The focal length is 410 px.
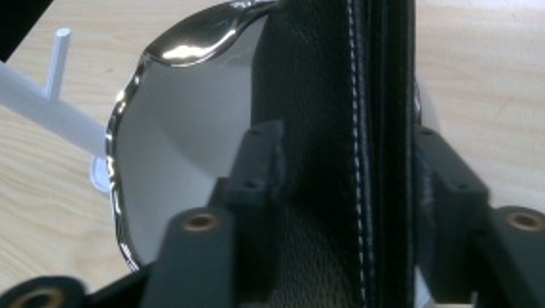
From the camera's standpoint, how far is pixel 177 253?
0.064m

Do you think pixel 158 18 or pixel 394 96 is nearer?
pixel 394 96

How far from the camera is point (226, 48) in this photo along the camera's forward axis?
0.148m

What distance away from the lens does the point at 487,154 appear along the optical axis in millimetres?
205

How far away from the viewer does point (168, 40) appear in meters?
0.155

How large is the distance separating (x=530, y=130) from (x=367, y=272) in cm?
17.2

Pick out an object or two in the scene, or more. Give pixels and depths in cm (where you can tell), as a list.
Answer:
- bowl (173,154): 20.5 cm
- wallet (344,115)

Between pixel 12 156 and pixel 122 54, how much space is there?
13.6 cm

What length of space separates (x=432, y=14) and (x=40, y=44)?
0.422 meters

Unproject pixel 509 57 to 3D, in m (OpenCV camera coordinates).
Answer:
(0.134, -0.054, 0.221)

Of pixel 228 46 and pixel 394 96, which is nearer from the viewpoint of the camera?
pixel 394 96

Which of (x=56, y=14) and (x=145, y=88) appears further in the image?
(x=56, y=14)

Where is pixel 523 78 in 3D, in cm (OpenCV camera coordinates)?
(13.6, -4.1, 21.3)

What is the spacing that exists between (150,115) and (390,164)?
13.0 cm

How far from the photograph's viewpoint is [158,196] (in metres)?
0.189

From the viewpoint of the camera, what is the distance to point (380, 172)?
0.079 m

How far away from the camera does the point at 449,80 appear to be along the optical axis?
23.2 centimetres

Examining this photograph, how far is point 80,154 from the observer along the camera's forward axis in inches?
13.79
